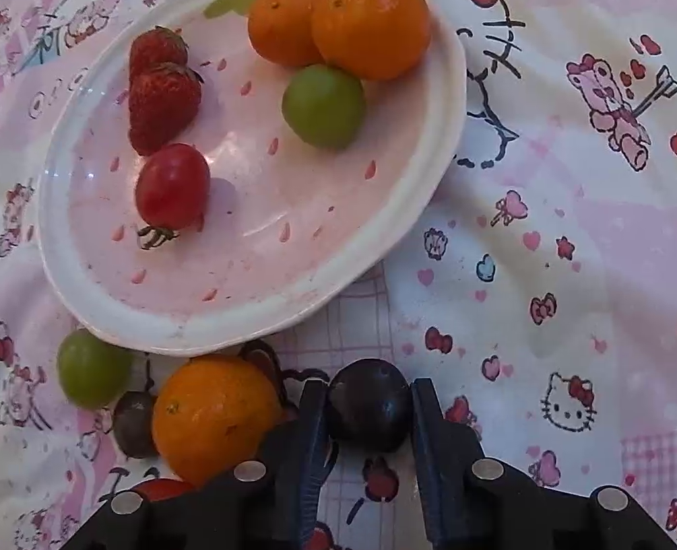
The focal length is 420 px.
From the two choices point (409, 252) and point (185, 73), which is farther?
point (185, 73)

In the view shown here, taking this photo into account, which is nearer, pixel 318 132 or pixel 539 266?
pixel 539 266

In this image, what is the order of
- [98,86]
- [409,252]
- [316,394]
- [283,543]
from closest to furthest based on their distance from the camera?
[283,543] → [316,394] → [409,252] → [98,86]

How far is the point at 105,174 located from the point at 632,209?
23.0 cm

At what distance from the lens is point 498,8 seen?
0.142 meters

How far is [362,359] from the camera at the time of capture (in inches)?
4.69

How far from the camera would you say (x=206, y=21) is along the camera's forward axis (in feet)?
0.616

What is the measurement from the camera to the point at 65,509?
0.128 metres

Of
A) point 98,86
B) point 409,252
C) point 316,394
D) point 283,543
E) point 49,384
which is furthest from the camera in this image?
point 98,86

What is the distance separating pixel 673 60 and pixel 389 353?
17.0 centimetres

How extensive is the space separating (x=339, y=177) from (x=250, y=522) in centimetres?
12.2

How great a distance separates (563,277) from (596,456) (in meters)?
0.054

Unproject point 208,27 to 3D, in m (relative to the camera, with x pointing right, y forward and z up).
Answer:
(-0.072, 0.189, 0.133)

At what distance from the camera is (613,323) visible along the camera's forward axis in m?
0.100

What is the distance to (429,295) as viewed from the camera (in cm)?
12.9

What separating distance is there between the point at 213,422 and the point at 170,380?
23 millimetres

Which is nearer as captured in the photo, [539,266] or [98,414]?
[539,266]

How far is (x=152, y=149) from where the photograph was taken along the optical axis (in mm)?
178

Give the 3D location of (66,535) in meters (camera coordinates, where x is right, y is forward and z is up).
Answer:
(-0.113, 0.116, -0.103)

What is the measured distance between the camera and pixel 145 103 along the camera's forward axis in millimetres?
161

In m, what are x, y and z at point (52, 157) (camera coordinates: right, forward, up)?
(-0.148, 0.170, 0.061)

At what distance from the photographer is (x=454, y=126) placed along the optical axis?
0.123 m

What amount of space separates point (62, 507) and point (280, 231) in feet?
0.508
